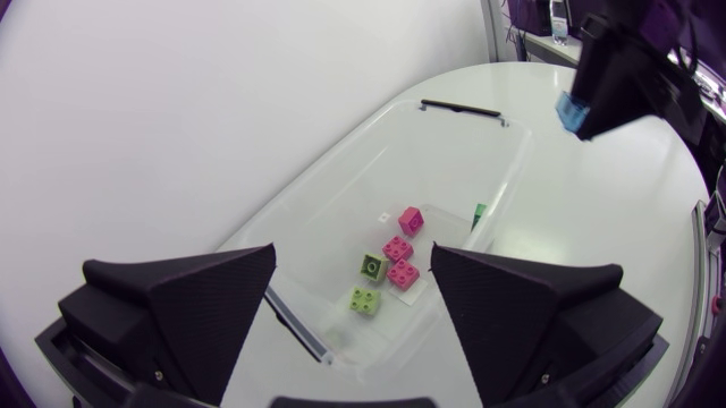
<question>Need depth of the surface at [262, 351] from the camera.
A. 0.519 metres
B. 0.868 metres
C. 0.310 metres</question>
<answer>C.</answer>
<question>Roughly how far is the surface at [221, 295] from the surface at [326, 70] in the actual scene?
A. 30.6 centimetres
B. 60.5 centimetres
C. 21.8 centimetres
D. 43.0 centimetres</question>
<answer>B.</answer>
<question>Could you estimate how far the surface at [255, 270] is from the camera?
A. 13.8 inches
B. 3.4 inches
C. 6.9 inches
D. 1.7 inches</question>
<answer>B.</answer>
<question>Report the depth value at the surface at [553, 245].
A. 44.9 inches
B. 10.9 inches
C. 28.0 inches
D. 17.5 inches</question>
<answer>B.</answer>
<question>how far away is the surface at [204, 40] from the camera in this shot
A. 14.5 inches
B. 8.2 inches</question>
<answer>A.</answer>
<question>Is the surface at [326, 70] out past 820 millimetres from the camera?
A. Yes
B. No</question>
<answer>B.</answer>
